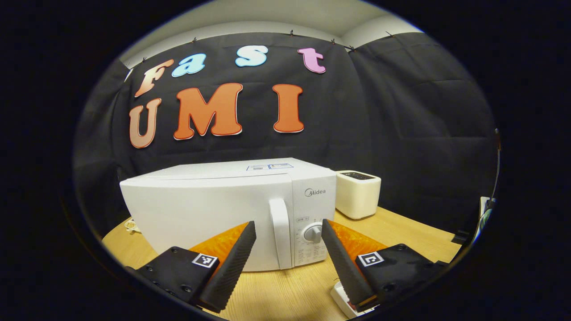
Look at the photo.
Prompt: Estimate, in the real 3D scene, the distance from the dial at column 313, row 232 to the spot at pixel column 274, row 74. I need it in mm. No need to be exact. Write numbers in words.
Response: eight hundred forty-nine millimetres

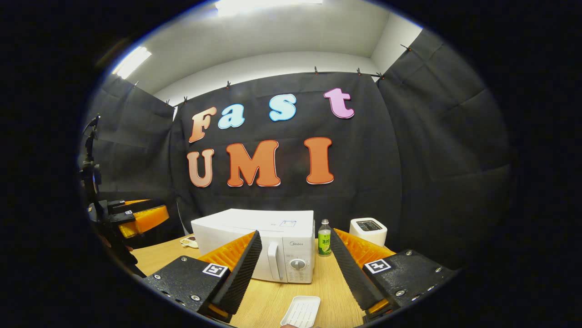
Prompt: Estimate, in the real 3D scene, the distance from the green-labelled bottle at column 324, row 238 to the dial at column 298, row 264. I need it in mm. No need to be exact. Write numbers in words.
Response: two hundred forty-two millimetres

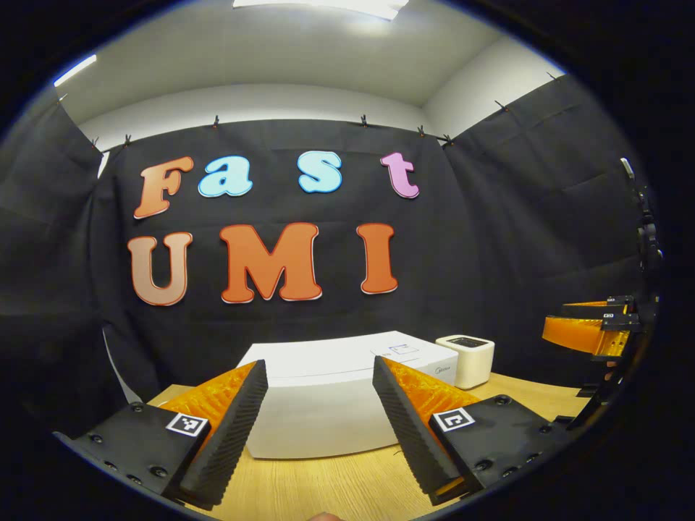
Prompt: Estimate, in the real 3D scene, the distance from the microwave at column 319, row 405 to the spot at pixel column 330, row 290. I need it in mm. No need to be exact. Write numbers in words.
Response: five hundred fifty-five millimetres

